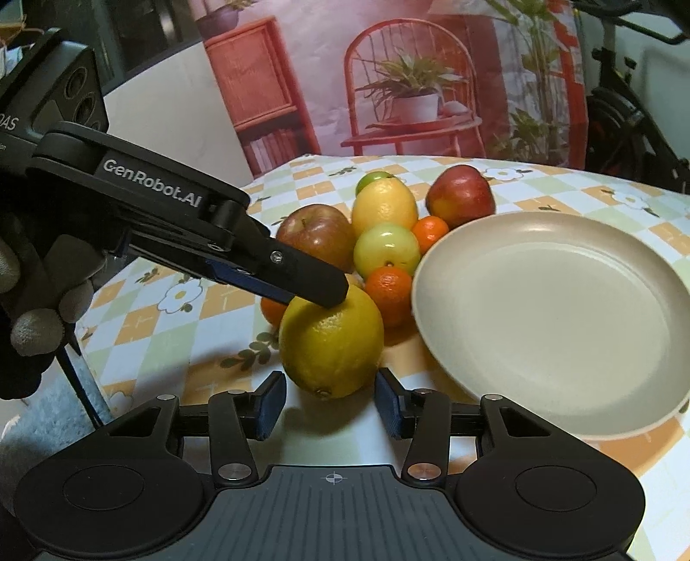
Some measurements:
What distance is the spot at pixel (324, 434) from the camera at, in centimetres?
About 16 cm.
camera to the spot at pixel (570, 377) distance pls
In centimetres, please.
About 13 cm.
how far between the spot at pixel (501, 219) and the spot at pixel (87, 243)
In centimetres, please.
About 26 cm.
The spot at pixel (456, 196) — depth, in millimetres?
About 226 mm.
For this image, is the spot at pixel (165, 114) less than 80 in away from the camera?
Yes.
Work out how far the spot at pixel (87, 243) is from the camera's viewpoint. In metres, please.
About 0.10 m.
